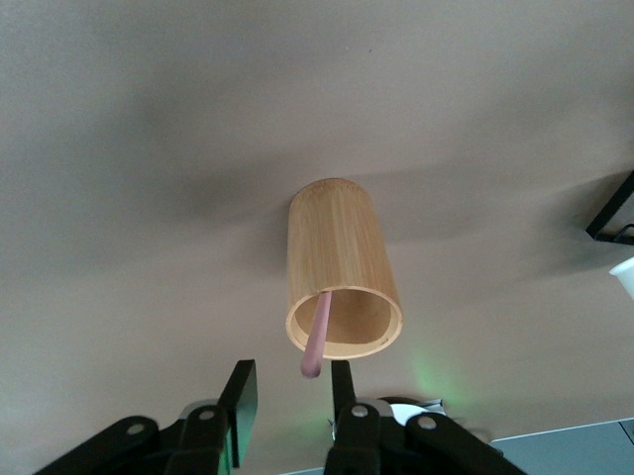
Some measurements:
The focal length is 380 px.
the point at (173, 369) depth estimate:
0.51 m
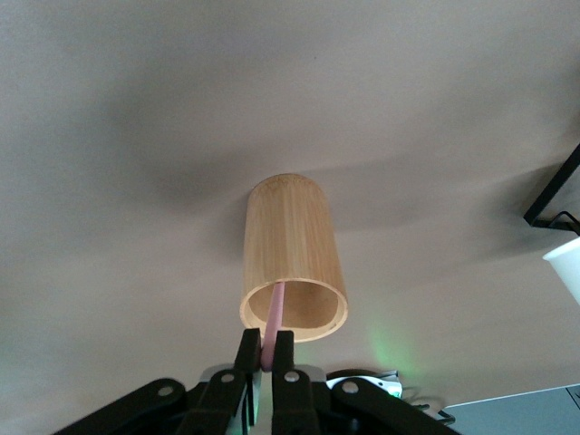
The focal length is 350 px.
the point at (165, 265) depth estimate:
0.40 m
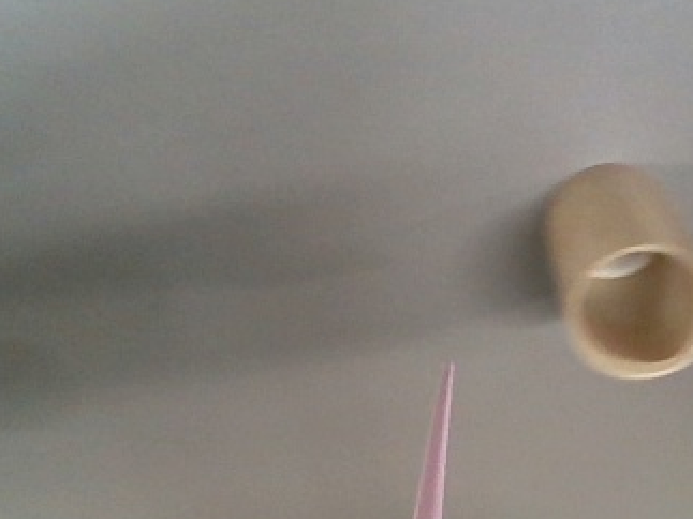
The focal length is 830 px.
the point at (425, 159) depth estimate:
0.53 m
